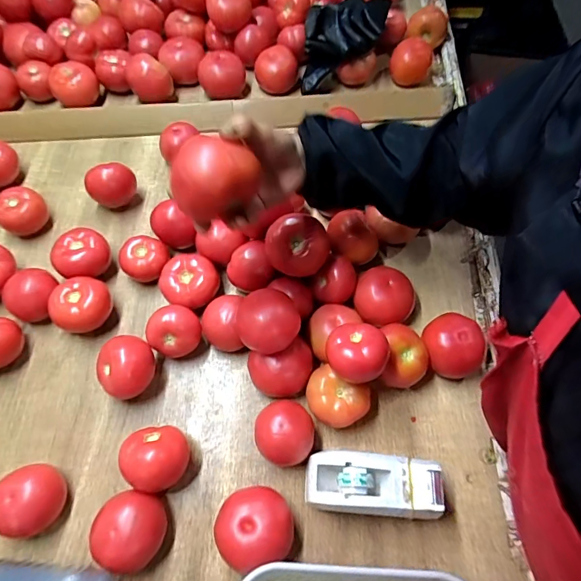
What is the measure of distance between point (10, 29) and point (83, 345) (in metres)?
0.670

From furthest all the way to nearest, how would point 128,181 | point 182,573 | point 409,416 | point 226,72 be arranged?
point 226,72, point 128,181, point 409,416, point 182,573

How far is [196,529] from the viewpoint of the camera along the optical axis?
46.3 cm

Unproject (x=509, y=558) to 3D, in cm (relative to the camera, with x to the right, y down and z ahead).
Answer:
(23.8, 29.1, 44.4)

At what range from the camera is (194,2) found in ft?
2.596

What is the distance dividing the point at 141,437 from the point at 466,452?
38.1 cm

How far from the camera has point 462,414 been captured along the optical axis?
512 millimetres

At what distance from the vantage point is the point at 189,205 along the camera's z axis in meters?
0.358

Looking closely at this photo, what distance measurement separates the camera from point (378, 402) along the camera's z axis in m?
0.517

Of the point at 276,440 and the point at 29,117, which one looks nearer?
the point at 276,440

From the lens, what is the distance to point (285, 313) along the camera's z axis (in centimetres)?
47.0

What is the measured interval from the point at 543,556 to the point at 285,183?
38.7 centimetres

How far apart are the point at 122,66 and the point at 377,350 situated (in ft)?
2.264

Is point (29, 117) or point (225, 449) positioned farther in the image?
point (29, 117)

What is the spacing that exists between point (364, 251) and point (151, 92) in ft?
1.669

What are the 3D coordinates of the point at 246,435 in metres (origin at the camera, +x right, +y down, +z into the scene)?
(-0.054, 0.179, 0.504)

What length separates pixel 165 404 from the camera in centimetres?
52.4

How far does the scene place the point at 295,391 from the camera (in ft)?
1.645

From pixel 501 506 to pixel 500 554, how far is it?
0.157ft

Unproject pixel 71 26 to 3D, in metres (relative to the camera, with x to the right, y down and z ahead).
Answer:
(-0.436, -0.525, 0.814)

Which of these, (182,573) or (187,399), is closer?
(182,573)

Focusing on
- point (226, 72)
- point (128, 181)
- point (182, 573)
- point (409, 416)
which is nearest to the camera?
point (182, 573)

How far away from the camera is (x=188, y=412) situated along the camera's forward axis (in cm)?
51.9
